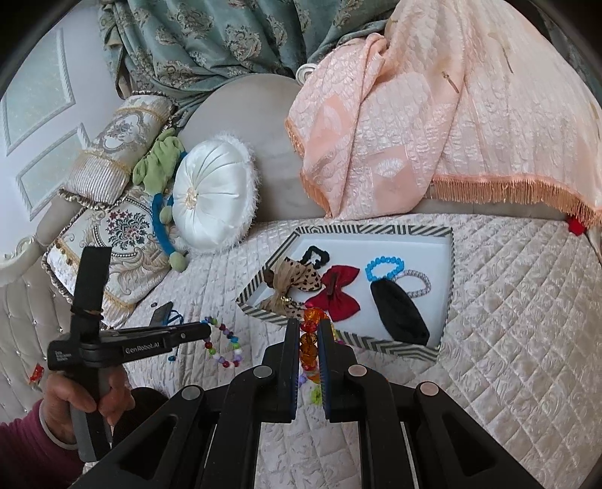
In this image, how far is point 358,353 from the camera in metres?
0.275

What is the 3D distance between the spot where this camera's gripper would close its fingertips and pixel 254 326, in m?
0.274

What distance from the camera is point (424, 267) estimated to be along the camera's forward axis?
0.333 metres

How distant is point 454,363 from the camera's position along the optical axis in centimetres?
20.8

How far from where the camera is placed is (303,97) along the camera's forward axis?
18.71 inches

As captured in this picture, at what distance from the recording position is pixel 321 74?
0.434 meters

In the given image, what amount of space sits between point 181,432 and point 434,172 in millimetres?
483

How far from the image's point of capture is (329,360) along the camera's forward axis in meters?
0.084

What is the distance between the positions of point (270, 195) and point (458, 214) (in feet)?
1.749

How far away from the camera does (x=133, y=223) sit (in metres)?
0.696

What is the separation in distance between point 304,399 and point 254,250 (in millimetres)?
425

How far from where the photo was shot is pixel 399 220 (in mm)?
472

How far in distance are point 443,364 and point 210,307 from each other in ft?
1.474

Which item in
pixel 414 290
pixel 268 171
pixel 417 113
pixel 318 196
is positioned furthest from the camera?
pixel 268 171

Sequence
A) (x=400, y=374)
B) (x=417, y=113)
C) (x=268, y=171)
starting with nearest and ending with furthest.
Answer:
(x=400, y=374) → (x=417, y=113) → (x=268, y=171)

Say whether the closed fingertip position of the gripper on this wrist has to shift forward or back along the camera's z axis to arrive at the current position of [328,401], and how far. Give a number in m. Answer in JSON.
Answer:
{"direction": "back", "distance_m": 0.062}

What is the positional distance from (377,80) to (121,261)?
926 millimetres

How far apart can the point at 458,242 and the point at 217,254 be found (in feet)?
2.063

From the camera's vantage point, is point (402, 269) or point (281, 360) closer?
point (281, 360)

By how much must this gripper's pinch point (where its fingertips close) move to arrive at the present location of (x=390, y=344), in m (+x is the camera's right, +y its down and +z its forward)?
(0.095, 0.049, 0.104)

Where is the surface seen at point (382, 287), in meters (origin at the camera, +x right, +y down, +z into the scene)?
(0.098, 0.025, 0.277)

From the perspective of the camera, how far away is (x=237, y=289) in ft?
1.633

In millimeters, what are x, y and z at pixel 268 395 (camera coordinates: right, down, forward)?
(-12, 43, 69)

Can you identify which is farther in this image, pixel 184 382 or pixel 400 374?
pixel 184 382

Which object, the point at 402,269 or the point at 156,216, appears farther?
the point at 156,216

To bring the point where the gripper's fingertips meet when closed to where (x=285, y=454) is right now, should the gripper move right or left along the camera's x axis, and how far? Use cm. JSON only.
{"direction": "left", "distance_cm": 2.1}

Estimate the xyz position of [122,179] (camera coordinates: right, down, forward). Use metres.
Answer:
(-0.711, -0.343, 0.659)
